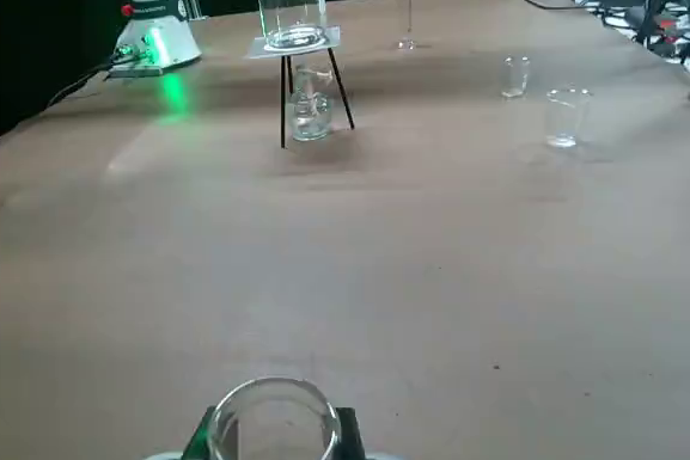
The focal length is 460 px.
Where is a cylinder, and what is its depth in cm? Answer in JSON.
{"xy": [292, 4], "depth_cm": 59.0}
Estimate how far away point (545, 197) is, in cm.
48.3
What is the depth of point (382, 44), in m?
1.07
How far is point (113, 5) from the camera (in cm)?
120.0
